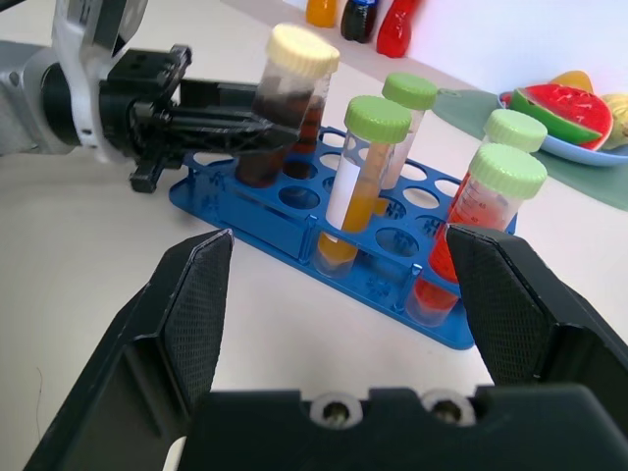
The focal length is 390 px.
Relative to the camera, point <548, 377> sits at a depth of 66 mm.
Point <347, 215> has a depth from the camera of 233 mm.
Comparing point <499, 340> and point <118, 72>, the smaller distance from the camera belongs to point <499, 340>.
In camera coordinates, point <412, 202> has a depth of 305 mm.
